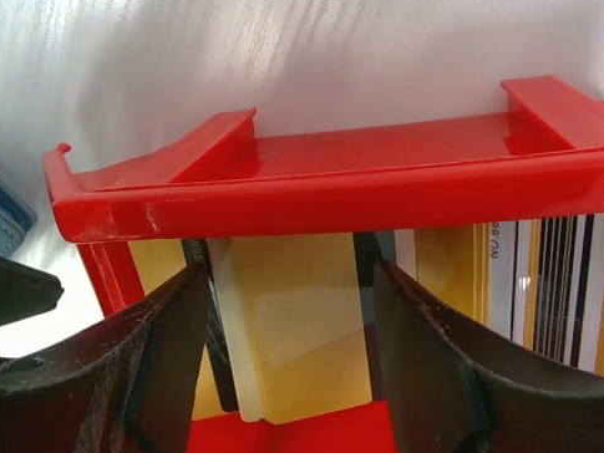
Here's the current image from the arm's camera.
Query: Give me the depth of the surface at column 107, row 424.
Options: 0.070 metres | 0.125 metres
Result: 0.070 metres
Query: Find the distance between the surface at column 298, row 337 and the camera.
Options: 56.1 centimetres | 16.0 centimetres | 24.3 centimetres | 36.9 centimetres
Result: 16.0 centimetres
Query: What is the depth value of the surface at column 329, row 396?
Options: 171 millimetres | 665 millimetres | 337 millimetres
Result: 171 millimetres
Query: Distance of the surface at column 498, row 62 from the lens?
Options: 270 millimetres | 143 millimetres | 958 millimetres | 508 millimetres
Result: 143 millimetres
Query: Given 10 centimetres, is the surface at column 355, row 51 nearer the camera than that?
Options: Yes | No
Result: No
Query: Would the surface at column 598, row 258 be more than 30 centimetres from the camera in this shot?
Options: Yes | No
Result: No
